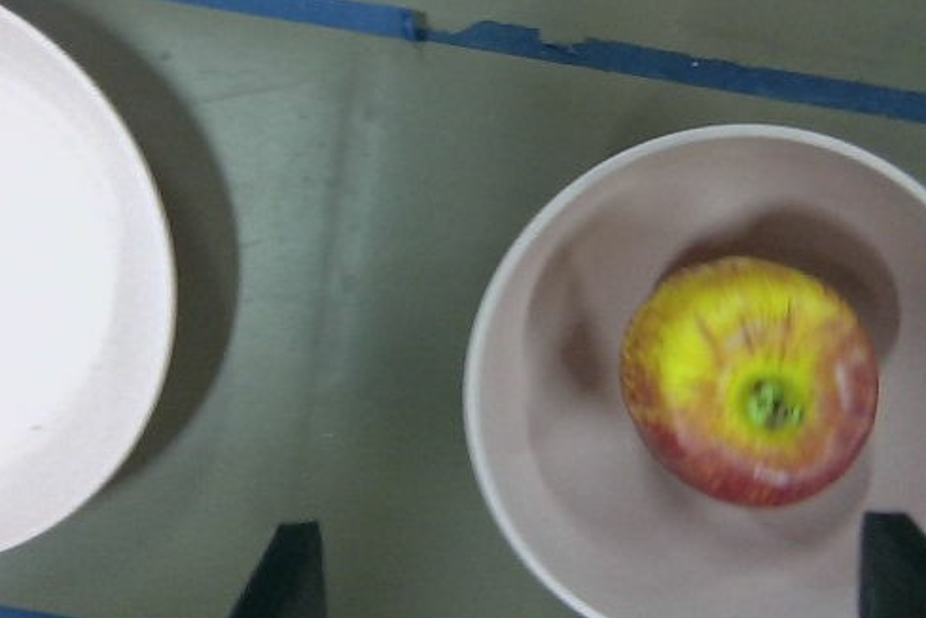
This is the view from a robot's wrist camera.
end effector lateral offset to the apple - 5.2 centimeters right
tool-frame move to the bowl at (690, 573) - 4.2 centimeters right, 6.4 centimeters down, 11.0 centimeters forward
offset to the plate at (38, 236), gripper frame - 17.8 centimeters left, 3.8 centimeters up, 14.7 centimeters forward
